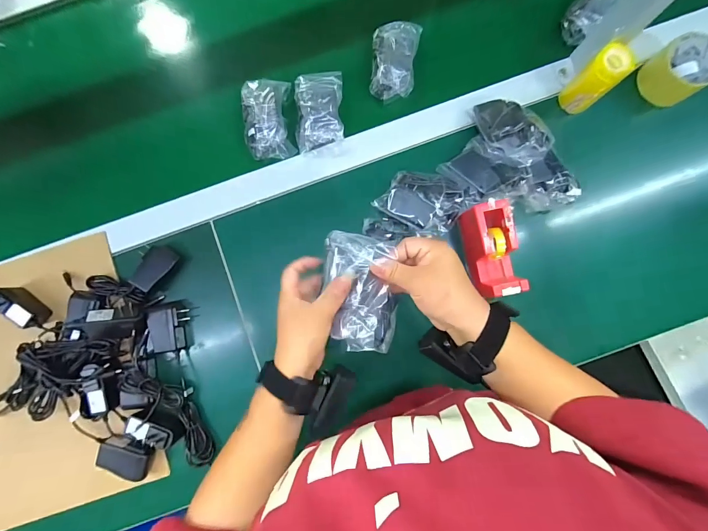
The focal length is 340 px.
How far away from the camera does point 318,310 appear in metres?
0.337

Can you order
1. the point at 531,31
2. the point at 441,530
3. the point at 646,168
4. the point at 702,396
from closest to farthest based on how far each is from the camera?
the point at 441,530 < the point at 531,31 < the point at 702,396 < the point at 646,168

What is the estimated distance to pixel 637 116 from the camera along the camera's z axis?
3.402ft

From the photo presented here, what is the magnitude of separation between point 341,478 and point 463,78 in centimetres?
81.6

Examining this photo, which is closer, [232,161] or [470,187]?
[470,187]

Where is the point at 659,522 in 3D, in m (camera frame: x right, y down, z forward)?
(0.159, 0.134, 0.177)

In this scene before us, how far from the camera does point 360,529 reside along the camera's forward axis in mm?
198

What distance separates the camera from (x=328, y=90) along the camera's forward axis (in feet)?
1.763

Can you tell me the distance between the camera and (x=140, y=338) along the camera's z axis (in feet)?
1.646

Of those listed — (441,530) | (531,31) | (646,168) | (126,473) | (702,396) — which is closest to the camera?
(441,530)

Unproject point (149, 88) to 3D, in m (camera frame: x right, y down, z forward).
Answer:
(-0.385, -0.333, 0.642)

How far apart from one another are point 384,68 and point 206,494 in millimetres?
583

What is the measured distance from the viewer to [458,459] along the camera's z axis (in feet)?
0.727

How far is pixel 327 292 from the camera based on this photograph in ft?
1.107

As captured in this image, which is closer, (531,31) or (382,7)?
(531,31)

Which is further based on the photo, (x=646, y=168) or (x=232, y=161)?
(x=646, y=168)

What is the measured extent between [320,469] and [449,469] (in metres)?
0.090

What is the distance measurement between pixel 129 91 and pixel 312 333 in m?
0.624

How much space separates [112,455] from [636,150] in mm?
1495

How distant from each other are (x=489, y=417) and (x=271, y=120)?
0.497 meters

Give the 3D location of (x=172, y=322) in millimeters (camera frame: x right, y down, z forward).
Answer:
(-269, 85, 504)

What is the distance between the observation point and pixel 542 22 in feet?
2.068

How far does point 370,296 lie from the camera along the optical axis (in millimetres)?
340
